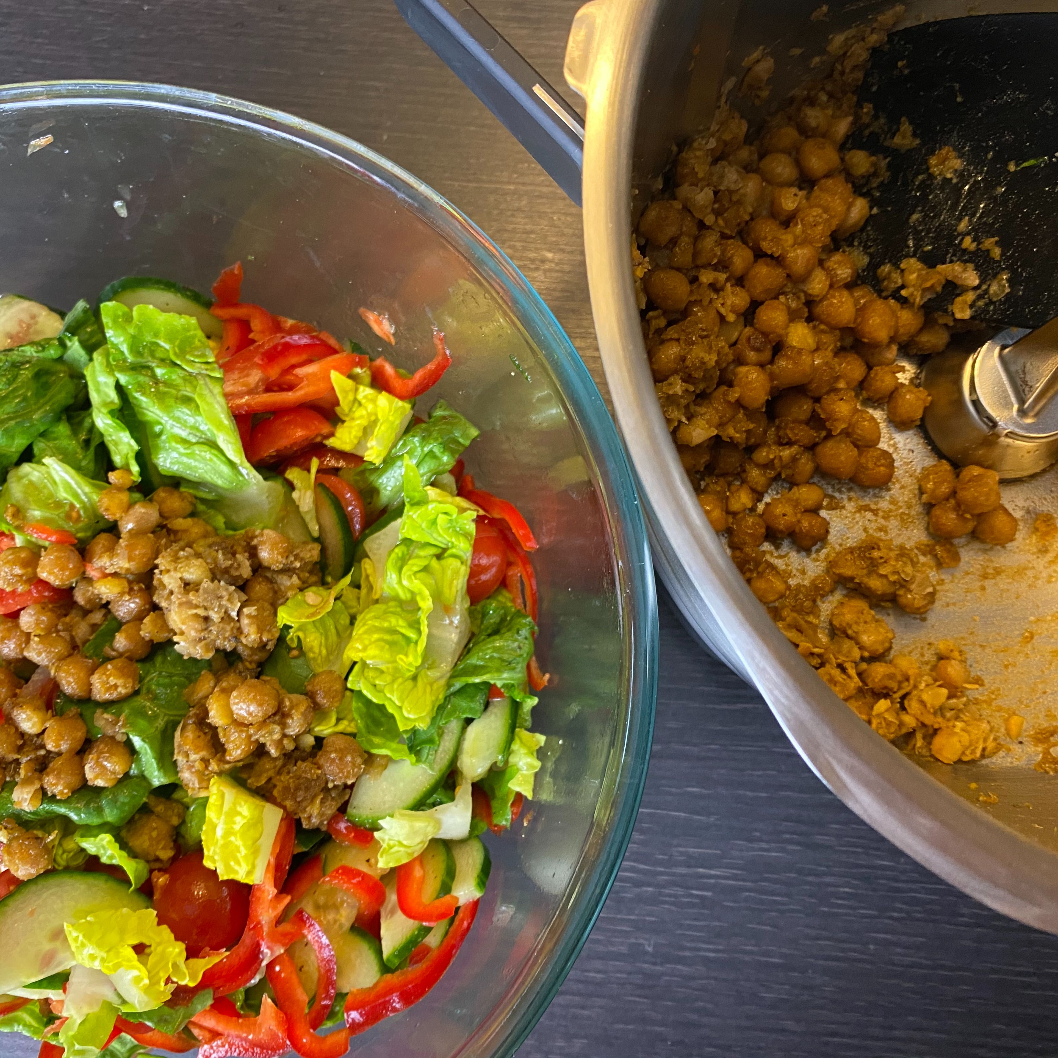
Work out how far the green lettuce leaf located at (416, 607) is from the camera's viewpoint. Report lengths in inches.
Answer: 10.8
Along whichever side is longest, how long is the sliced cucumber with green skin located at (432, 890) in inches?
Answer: 1.4
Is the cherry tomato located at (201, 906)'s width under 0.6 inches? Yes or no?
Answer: no
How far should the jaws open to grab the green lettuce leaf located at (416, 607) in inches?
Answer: 1.1
